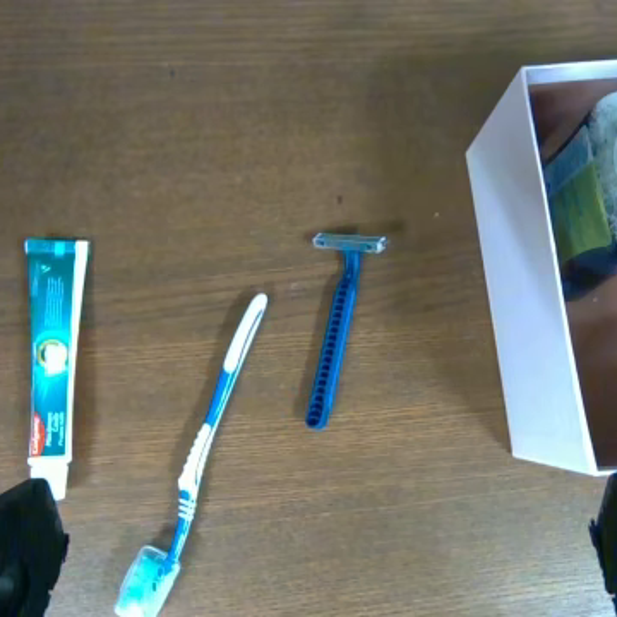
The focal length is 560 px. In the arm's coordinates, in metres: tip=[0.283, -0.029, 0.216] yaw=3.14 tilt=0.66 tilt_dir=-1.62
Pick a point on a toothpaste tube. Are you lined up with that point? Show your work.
Toothpaste tube: at (52, 367)
Spot straight below the gripper: (317, 448)
Offset right in the picture ≈ -0.144 m
Offset up in the picture ≈ 0.042 m
Picture right, in the arm's axes = (cos(yaw), sin(yaw)) = (cos(3.14), sin(3.14)) = (-1.000, 0.002)
Picture up, in the arm's axes = (-sin(yaw), cos(yaw)) = (-0.002, -1.000)
Move = offset right × picture right + offset up × picture up = -0.144 × (-1.000, 0.002) + 0.042 × (-0.002, -1.000) = (0.144, -0.042) m
Goal = tip + move = (0.283, -0.029) + (0.144, -0.042) = (0.427, -0.071) m
Distance to move = √(0.144² + (-0.042)²) = 0.150 m
Lined up (within 0.02 m)? 0.150 ≥ 0.02, so no
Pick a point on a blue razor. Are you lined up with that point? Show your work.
Blue razor: at (333, 326)
Spot straight below the gripper: (317, 448)
Offset right in the picture ≈ 0.008 m
Offset up in the picture ≈ 0.069 m
Picture right, in the arm's axes = (cos(yaw), sin(yaw)) = (cos(3.14), sin(3.14)) = (-1.000, 0.002)
Picture up, in the arm's axes = (-sin(yaw), cos(yaw)) = (-0.002, -1.000)
Move = offset right × picture right + offset up × picture up = 0.008 × (-1.000, 0.002) + 0.069 × (-0.002, -1.000) = (-0.008, -0.069) m
Goal = tip + move = (0.283, -0.029) + (-0.008, -0.069) = (0.275, -0.098) m
Distance to move = √((-0.008)² + (-0.069)²) = 0.069 m
Lined up (within 0.02 m)? 0.069 ≥ 0.02, so no
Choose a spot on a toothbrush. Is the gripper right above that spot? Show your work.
Toothbrush: at (204, 453)
Spot straight below the gripper: (317, 448)
Offset right in the picture ≈ -0.062 m
Offset up in the picture ≈ -0.003 m
Picture right, in the arm's axes = (cos(yaw), sin(yaw)) = (cos(3.14), sin(3.14)) = (-1.000, 0.002)
Picture up, in the arm's axes = (-sin(yaw), cos(yaw)) = (-0.002, -1.000)
Move = offset right × picture right + offset up × picture up = -0.062 × (-1.000, 0.002) + (-0.003) × (-0.002, -1.000) = (0.062, 0.003) m
Goal = tip + move = (0.283, -0.029) + (0.062, 0.003) = (0.345, -0.026) m
Distance to move = √(0.062² + 0.003²) = 0.062 m
Lined up (within 0.02 m)? 0.062 ≥ 0.02, so no
